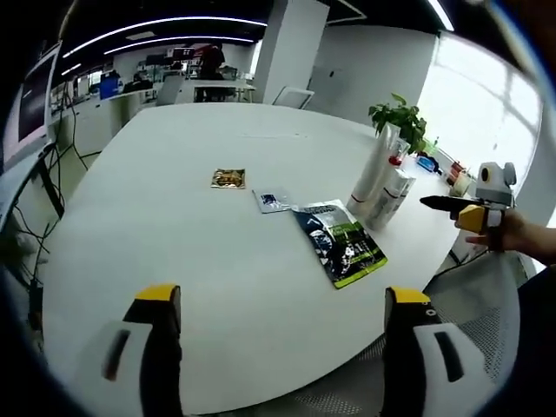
The small gold packet seen at (229, 179) — depth? -> 34.7 centimeters.
Straight-line distance, the small gold packet seen at (229, 179) to the small silvery packet seen at (273, 201)? -> 10.0 centimeters.
How far off is the small silvery packet seen at (273, 201) from whoever took this picture? -> 32.5 centimeters.
Say whether the spot at pixel (321, 89) sits closer to the lens than the round table seen at (156, 226) does. Reply YES or NO. -> NO.
Work out how far the spot at pixel (307, 354) is from the camera's viewpoint. -> 14.7 centimeters.
Checking: how far is the spot at pixel (292, 274) from my camera right now? -> 22.4 centimeters.
Looking at this photo, would you say the spot at pixel (316, 332) is nearer to the camera than the spot at pixel (399, 81)? Reply YES or NO. -> YES.
For my depth test, please say which of the spot at pixel (319, 95) and the spot at pixel (283, 300) is the farther object. -> The spot at pixel (319, 95).
